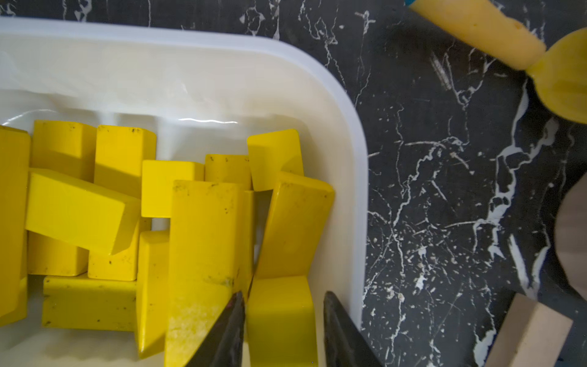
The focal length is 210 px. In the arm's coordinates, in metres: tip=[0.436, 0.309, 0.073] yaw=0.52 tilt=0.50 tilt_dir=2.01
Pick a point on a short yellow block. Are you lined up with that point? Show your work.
Short yellow block: pixel (281, 320)
Spot straight below the gripper: (286, 303)
Gap right in the picture ~ -0.002 m
Gap up in the picture ~ -0.003 m
Picture right, in the arm's axes = (cos(yaw), sin(yaw)) = (cos(0.52), sin(0.52)) = (0.868, 0.497)
Picture up, in the arm's axes = (-sin(yaw), cos(yaw)) = (-0.497, 0.868)
Move = gap right * picture right + gap up * picture up = -0.002 * (0.868, 0.497) + (-0.003) * (-0.497, 0.868) = (0.000, -0.004) m
Target = tip + move = (0.436, 0.309) + (0.000, -0.004) = (0.436, 0.305) m
Distance to move = sqrt(0.000**2 + (-0.004)**2) = 0.004 m
Lined up (within 0.02 m)? 0.004 < 0.02, so yes
